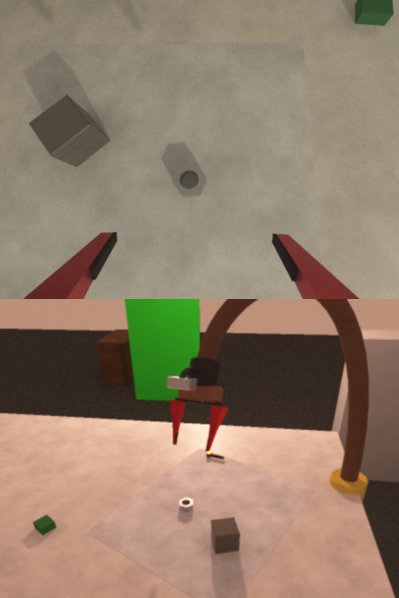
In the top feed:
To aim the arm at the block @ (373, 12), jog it 22 cm right and 18 cm up.
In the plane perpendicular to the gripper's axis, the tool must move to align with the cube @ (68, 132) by 13 cm left and 4 cm up.
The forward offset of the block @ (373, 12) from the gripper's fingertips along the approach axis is 21 cm.
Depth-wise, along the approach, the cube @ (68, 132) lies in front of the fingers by 13 cm.
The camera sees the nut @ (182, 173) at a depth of 27 cm.
